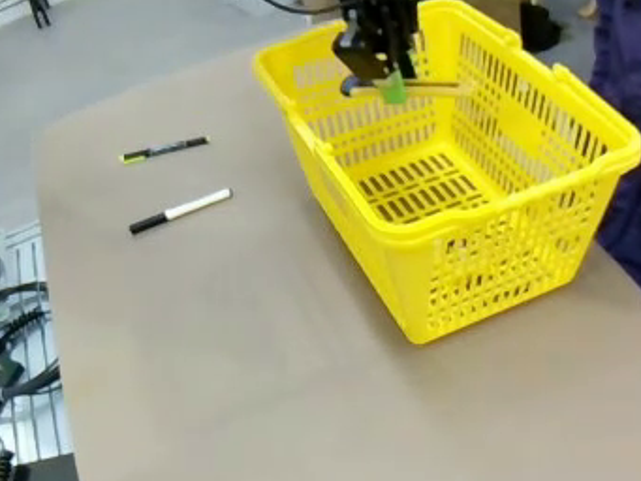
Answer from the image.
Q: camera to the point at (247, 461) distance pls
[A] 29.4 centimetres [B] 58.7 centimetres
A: B
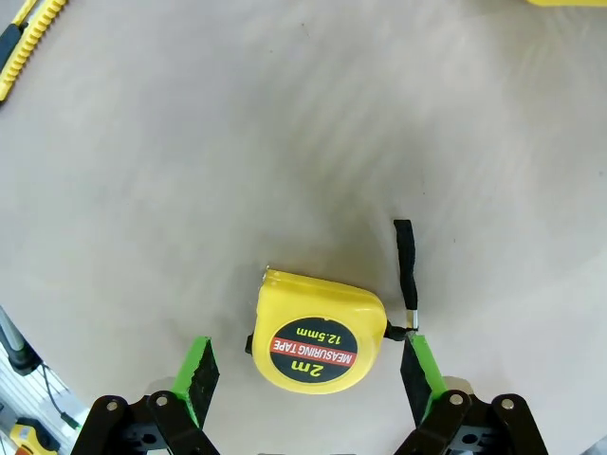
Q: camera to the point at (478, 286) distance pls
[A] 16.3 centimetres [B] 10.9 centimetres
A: A
